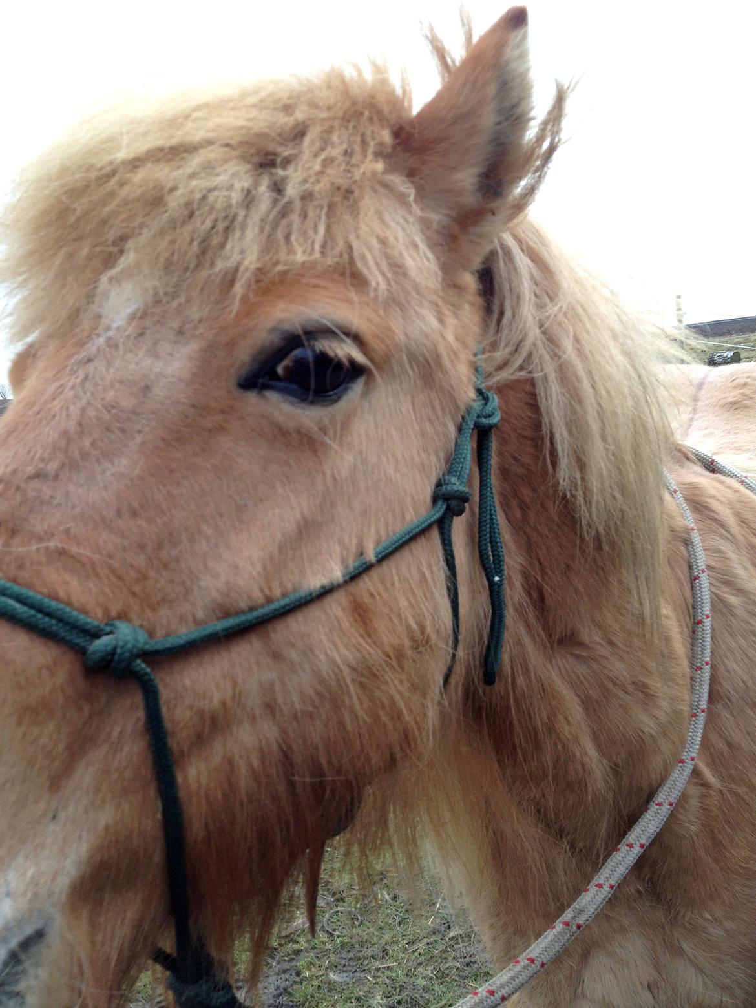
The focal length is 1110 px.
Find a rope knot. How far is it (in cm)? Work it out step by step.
Pixel: (116, 648)
Edge pixels: (88, 669), (145, 630)
Size in pixels = √((145 - 88)² + (669 - 630)²) = 69 px
Physical size ≈ 2.7 cm
Distance from the camera = focal length · physical size / size in pixels = 1110 · 2.7 / 69 = 43.4 cm
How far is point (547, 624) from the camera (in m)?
0.566
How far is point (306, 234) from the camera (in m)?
0.488
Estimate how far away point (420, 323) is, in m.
0.503
